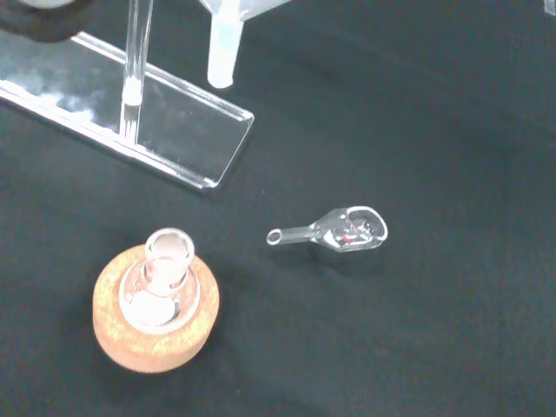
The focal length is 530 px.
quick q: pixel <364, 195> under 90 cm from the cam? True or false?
true
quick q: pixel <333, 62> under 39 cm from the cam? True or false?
false
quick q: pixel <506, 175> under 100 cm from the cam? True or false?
true
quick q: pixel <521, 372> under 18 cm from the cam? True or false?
false
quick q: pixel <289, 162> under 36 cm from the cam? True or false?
false
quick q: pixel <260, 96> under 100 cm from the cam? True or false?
true
